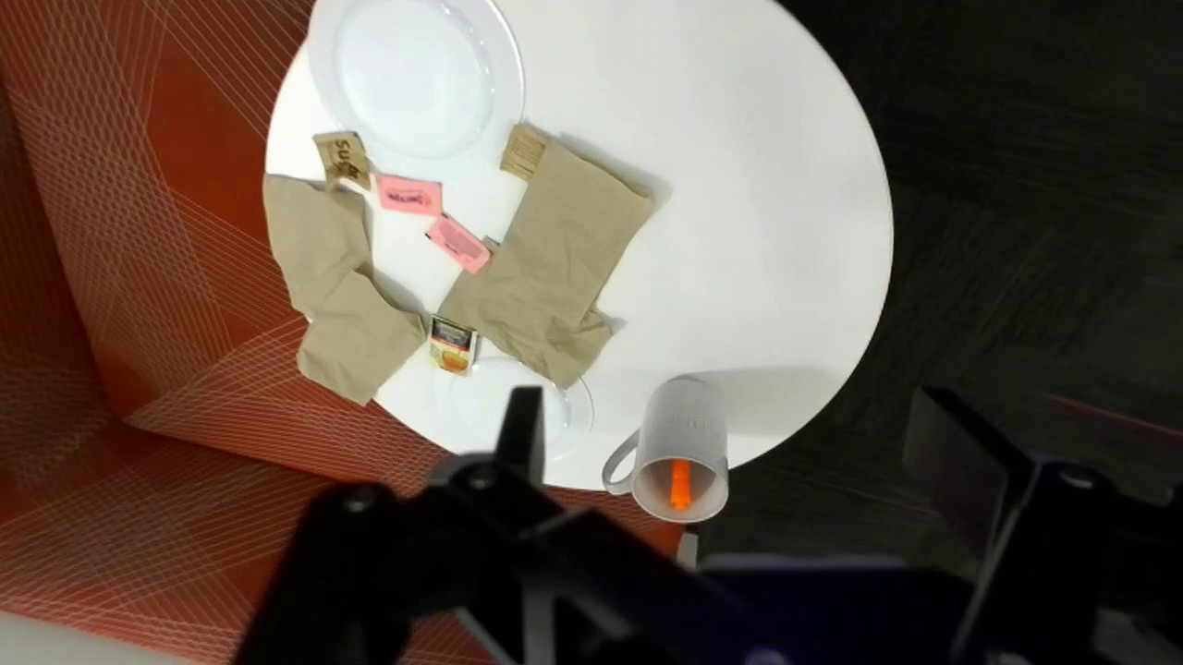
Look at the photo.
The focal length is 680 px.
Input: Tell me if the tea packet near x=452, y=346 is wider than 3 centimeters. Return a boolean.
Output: true
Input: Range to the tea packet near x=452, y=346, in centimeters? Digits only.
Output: 72
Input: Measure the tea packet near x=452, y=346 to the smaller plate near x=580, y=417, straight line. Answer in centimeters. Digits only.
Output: 16
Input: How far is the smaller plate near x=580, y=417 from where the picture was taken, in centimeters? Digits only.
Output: 76
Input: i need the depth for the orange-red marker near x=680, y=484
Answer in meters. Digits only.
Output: 0.66
